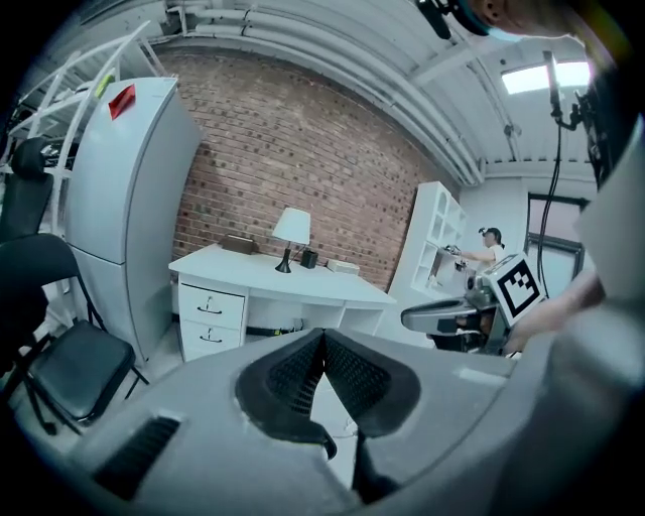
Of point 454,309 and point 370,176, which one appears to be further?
point 370,176

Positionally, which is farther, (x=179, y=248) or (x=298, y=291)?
(x=179, y=248)

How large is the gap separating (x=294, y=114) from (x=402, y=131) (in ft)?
4.118

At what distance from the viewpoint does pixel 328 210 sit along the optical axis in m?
1.255

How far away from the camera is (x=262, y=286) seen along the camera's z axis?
0.599 metres

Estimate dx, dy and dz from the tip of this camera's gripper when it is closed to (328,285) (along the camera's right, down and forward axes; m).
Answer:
(0.029, 0.122, 0.747)

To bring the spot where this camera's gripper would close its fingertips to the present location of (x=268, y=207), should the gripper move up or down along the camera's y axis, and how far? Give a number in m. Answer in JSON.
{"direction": "up", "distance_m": 0.414}

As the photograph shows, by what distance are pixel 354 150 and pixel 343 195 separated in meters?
0.444

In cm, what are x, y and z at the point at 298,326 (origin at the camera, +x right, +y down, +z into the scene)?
(-20.7, 65.2, 131.0)

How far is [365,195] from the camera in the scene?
1.350 metres

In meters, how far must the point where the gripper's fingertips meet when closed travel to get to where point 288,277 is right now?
0.721

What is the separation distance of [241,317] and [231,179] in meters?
0.933

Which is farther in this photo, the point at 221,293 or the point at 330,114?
the point at 330,114

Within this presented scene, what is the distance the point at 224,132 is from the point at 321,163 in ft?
2.635

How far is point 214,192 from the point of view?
0.914m

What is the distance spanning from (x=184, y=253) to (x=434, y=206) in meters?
2.271

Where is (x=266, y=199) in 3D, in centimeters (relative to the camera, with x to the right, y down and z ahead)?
(-41.0, -41.9, 106.2)

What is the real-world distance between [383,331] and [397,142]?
2149 mm

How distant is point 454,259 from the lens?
71.29 inches

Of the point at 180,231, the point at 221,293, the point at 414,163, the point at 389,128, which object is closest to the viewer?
the point at 221,293

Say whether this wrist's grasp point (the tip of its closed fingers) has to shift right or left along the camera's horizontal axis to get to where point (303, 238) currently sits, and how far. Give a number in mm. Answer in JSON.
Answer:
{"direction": "left", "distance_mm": 102}

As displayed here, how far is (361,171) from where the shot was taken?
50.52 inches

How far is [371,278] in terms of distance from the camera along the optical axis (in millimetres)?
1596

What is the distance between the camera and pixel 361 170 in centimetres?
128.1

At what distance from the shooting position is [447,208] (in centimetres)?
139.4

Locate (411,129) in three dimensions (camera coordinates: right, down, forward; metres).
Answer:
(1.064, -1.485, 1.332)

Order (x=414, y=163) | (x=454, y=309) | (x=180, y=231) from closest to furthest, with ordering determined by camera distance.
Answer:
(x=454, y=309)
(x=180, y=231)
(x=414, y=163)
